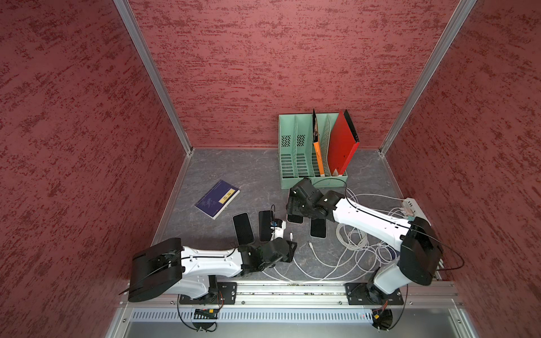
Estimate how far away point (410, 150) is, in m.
1.04
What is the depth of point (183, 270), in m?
0.44
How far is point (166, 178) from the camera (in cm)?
103.6
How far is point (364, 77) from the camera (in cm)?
92.8
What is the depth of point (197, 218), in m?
0.95
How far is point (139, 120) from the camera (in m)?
0.83
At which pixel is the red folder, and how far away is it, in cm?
(340, 142), 99.9 cm
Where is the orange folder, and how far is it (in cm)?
(315, 128), 90.1 cm
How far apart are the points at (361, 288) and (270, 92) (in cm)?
91.3
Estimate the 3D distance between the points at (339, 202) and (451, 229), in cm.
56.3
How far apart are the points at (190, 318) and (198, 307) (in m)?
0.04
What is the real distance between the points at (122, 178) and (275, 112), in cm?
72.5
